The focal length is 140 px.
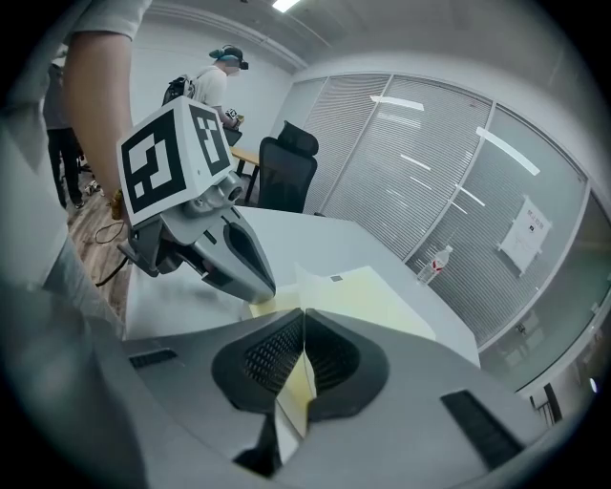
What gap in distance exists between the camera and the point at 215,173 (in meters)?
0.088

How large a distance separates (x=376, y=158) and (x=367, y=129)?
14.73 inches

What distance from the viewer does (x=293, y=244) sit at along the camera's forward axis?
1.314 ft

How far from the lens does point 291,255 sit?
1.176 ft

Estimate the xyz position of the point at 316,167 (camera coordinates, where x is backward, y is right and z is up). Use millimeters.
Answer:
(-1092, 73, 598)

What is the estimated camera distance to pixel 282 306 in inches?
6.67

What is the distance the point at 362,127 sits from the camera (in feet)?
4.150

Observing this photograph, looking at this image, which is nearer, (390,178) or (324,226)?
(324,226)

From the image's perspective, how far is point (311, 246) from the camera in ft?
1.416

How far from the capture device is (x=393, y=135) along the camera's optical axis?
1.061m

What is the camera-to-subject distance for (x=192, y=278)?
0.636 feet

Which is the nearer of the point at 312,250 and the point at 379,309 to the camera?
the point at 379,309

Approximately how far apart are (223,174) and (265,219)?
34.5 centimetres

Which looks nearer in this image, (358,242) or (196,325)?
(196,325)

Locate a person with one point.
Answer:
(216, 87)

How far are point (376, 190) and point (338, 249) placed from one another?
1068mm

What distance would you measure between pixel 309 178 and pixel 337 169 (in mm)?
642

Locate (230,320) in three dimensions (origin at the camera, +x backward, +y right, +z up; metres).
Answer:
(-0.177, -0.110, -0.113)
